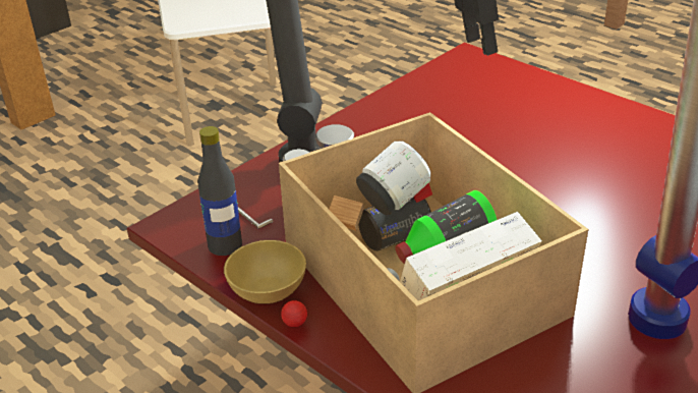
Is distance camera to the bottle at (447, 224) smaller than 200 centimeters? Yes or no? yes
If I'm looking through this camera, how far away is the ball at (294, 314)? about 129 centimeters
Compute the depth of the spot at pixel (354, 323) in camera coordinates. about 131 centimeters
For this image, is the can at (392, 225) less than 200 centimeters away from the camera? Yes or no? yes
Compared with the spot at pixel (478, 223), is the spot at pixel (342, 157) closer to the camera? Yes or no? no
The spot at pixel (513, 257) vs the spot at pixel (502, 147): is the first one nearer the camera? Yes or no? yes
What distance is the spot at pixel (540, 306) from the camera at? about 125 centimeters
